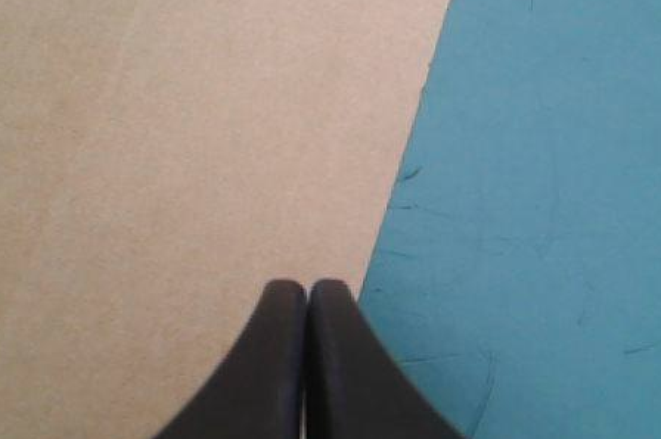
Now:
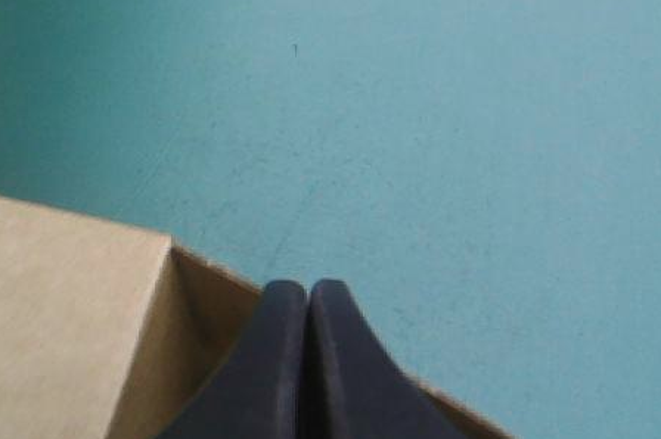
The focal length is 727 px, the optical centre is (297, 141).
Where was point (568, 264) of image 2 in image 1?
out of view
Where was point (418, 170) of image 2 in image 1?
out of view
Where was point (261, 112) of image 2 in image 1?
out of view
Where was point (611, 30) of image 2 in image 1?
out of view
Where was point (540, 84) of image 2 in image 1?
out of view
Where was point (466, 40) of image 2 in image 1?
out of view
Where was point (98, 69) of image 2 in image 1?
out of view
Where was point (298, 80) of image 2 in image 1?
out of view
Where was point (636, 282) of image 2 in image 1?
out of view
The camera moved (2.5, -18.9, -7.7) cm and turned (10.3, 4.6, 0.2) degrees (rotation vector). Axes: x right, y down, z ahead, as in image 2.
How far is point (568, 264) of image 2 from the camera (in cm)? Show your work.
In image 1: out of view, so can't triangulate
Depth by eye ≈ 39.1 cm
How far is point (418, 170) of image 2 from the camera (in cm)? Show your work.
In image 1: out of view, so can't triangulate
Depth by eye ≈ 40.8 cm
